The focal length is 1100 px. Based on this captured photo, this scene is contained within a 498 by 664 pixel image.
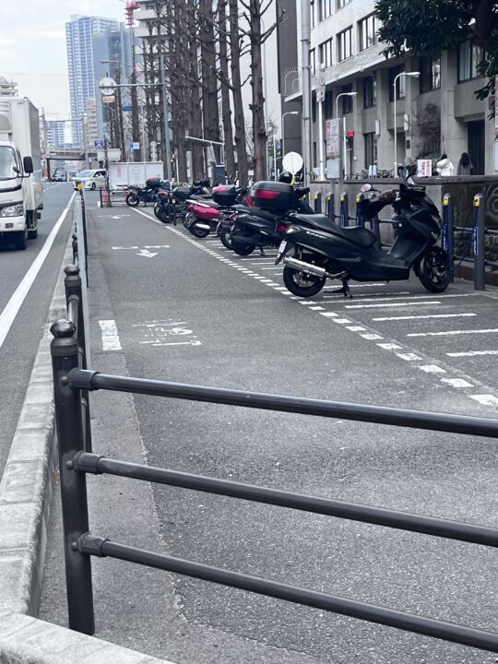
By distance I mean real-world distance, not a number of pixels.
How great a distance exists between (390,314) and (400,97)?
46.8 m

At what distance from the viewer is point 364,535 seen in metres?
4.77

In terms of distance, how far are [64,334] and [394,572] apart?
1667 mm

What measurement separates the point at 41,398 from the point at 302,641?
3.58 metres

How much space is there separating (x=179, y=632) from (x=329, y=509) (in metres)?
1.12

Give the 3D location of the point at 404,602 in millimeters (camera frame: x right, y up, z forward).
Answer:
(562, -979, 3979)

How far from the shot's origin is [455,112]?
158 feet

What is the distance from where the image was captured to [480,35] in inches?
893

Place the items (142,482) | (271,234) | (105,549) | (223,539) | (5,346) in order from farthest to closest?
(271,234) > (5,346) > (142,482) > (223,539) > (105,549)

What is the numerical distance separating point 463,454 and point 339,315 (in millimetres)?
6253

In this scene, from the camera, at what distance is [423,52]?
2691 centimetres

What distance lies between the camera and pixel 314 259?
1351 centimetres

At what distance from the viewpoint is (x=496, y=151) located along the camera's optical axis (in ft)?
55.5

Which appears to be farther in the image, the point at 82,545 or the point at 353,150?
the point at 353,150

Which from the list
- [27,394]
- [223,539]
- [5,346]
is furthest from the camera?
[5,346]

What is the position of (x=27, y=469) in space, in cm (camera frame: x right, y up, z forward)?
(-104, -65, 517)

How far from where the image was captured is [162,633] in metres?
3.76

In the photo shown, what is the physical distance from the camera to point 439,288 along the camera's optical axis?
14.1 m

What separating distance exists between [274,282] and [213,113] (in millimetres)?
34289

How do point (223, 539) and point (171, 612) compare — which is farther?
point (223, 539)

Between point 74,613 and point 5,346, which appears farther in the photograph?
point 5,346

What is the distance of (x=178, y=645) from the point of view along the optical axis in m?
3.65

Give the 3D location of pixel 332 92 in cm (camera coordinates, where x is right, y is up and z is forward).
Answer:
(547, 1567, 7206)
